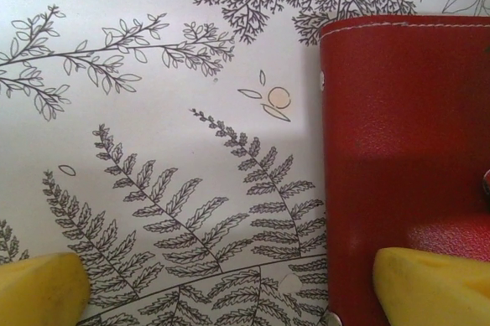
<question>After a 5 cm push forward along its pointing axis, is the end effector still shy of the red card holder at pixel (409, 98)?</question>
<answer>no</answer>
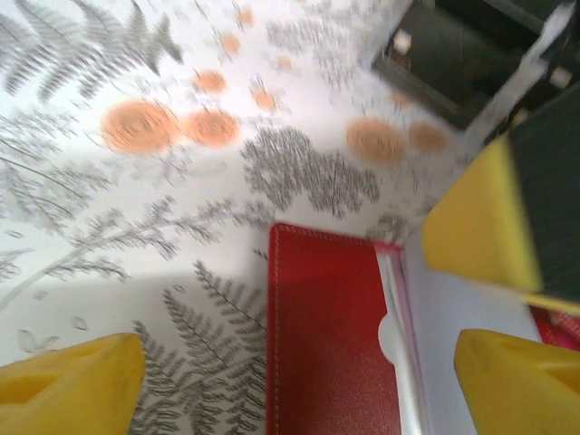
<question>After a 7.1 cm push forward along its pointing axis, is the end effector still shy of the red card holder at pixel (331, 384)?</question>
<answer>no</answer>
